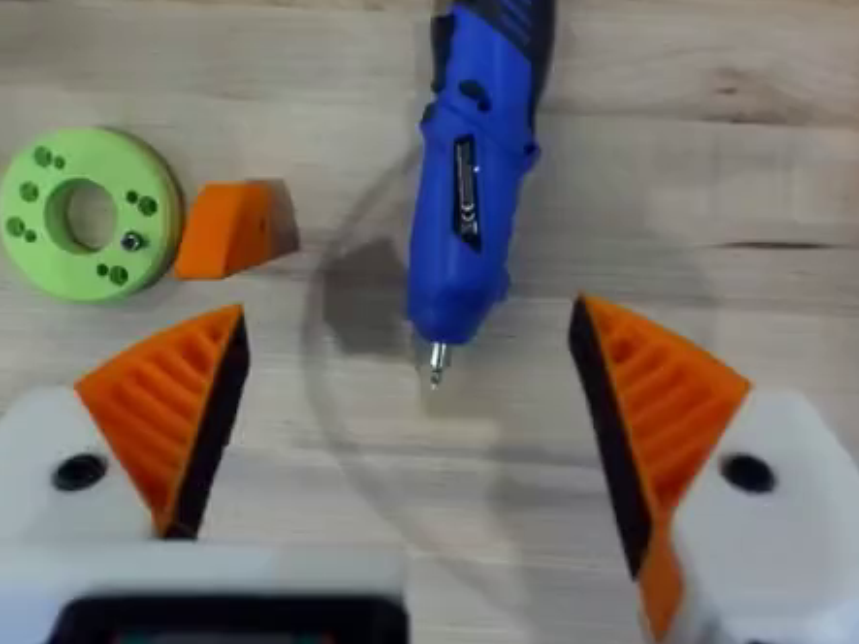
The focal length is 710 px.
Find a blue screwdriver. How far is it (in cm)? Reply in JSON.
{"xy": [493, 33], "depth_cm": 31.3}
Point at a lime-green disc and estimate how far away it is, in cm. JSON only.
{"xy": [76, 158], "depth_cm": 34.9}
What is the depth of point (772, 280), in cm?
35.5
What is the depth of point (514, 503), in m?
0.38
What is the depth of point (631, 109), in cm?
34.9
